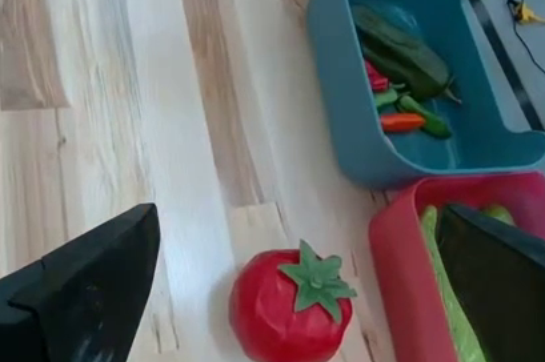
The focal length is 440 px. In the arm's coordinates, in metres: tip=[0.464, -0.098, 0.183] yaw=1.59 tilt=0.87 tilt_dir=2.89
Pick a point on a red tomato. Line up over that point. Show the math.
Red tomato: pixel (291, 305)
Going straight down, the gripper lands at: (186, 306)
Error right in the picture ≈ 0.044 m
Error up in the picture ≈ -0.004 m
Picture right, in the arm's axes = (cos(yaw), sin(yaw)) = (cos(1.59), sin(1.59)) = (-0.019, 1.000)
Picture up, in the arm's axes = (-sin(yaw), cos(yaw)) = (-1.000, -0.019)
Move = error right × picture right + error up × picture up = 0.044 × (-0.019, 1.000) + (-0.004) × (-1.000, -0.019) = (0.003, 0.044) m
New position = tip + move = (0.464, -0.098) + (0.003, 0.044) = (0.467, -0.054) m
Length of the move = √(0.003² + 0.044²) = 0.044 m
Already lined up (within 0.02 m)? 0.044 ≥ 0.02, so no
